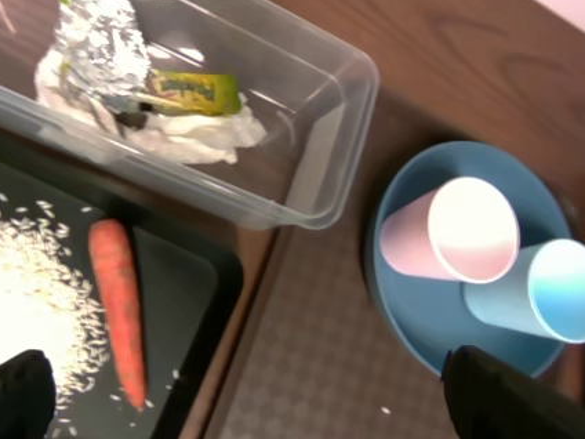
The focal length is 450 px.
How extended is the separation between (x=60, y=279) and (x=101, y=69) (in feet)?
0.48

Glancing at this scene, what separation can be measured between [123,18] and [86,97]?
0.207 ft

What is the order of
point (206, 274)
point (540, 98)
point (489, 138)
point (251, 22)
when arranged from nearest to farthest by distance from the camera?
point (251, 22) → point (206, 274) → point (489, 138) → point (540, 98)

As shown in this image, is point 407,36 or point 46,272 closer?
point 46,272

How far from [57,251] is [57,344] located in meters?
0.06

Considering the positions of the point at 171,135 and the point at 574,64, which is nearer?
the point at 171,135

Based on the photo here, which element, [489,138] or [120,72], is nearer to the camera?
[120,72]

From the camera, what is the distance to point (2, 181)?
0.973ft

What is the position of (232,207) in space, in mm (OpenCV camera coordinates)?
(-42, -8, 303)

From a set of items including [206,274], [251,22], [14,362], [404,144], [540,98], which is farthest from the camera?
[540,98]

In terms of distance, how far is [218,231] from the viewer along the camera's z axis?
0.35 meters

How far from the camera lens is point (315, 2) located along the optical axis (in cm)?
42.5

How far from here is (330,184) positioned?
0.30 metres

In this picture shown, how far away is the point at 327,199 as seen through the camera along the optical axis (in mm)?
295

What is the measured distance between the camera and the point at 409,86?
449mm

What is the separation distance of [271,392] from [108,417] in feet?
0.39

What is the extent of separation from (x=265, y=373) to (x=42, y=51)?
0.985 ft

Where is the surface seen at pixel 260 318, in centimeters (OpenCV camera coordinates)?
(-2.6, 7.7, 35.1)

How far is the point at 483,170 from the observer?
1.372 feet

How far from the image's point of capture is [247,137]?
0.34 m

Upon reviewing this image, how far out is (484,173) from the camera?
1.376 ft

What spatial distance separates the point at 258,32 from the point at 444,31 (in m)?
0.25

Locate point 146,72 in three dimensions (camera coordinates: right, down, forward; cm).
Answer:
(-10.1, -10.1, 29.9)
